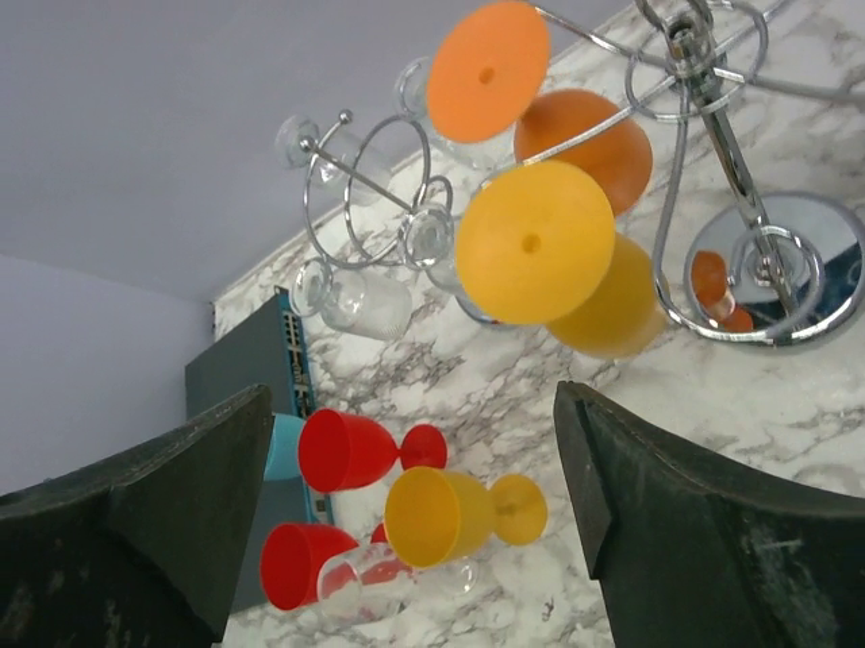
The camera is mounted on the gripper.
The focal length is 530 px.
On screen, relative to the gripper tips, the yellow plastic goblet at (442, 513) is lower.
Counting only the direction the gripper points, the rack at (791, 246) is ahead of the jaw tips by 26.3 cm.
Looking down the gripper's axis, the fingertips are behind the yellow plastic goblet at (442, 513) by 10.2 cm.
